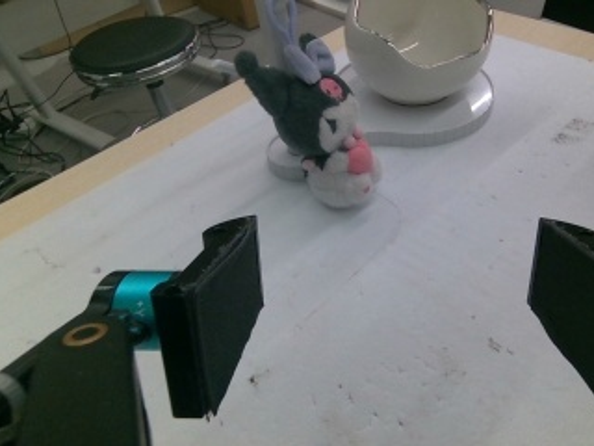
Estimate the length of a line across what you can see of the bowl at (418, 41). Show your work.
Physical size ≈ 12.2 cm
Opposite edges: (348, 52), (487, 52)
Apparent size = 487 - 348 = 139 px
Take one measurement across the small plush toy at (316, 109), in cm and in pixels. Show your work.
Physical size ≈ 6.0 cm
Opposite edges: (278, 134), (349, 90)
Apparent size = sqrt((349 - 278)^2 + (134 - 90)^2) = 84 px
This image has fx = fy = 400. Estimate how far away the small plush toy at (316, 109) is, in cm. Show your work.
Distance from the camera = focal length * physical size / apparent size = 400 * 6.0 / 84 = 28.6 cm
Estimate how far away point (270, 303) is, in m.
0.269
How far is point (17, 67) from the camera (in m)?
1.401
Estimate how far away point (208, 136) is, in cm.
39.9
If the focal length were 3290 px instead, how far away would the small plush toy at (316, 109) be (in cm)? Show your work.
Distance from the camera = focal length * physical size / apparent size = 3290 * 6.0 / 84 = 235.0 cm
